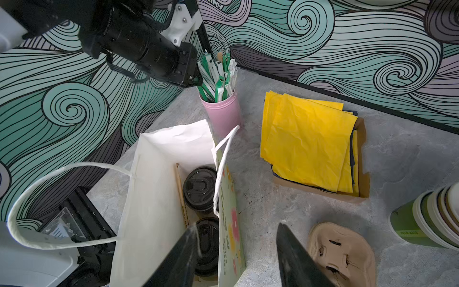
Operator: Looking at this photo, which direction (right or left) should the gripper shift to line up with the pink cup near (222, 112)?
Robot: left
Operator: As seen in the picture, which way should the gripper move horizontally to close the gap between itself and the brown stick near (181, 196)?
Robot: left
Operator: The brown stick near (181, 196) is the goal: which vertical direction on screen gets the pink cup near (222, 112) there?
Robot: down
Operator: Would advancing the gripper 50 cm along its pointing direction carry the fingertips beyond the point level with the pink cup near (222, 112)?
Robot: yes
